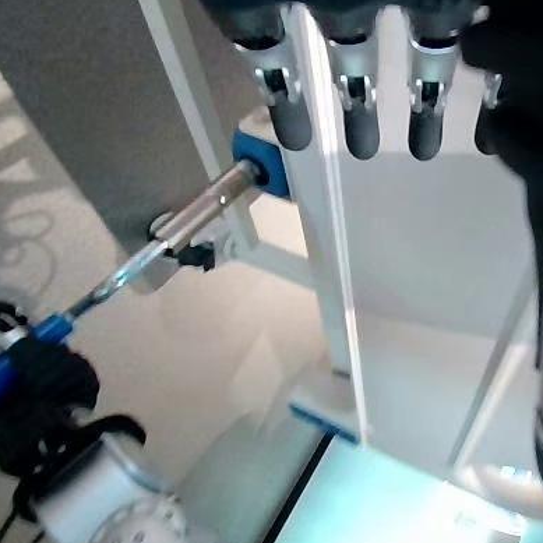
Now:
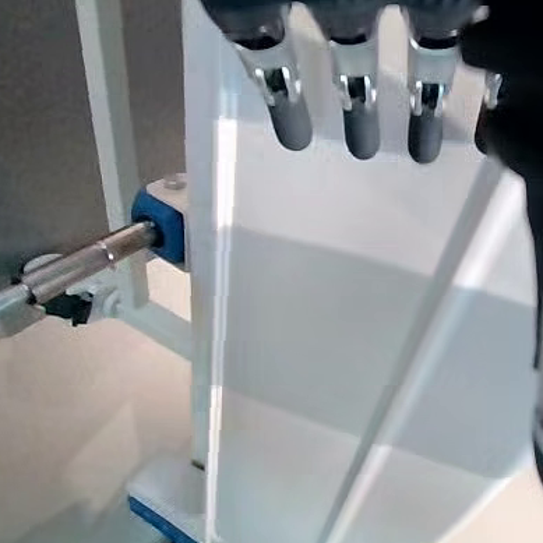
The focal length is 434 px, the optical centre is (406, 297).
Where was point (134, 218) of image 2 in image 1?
[236, 158]
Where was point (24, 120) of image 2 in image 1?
[108, 89]
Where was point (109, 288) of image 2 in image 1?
[224, 234]
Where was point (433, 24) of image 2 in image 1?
on the gripper
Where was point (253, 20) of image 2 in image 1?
on the gripper
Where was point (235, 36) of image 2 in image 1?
on the gripper
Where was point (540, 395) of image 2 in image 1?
on the gripper
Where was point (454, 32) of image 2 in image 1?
on the gripper
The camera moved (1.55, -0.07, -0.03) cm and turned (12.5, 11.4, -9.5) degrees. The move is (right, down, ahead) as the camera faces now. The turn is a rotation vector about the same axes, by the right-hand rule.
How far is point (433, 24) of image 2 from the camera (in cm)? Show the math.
In image 1: it moves with the camera, so can't triangulate
Depth by eye ≈ 11.0 cm
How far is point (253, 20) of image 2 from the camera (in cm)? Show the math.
In image 1: it moves with the camera, so can't triangulate
Depth by eye ≈ 8.3 cm
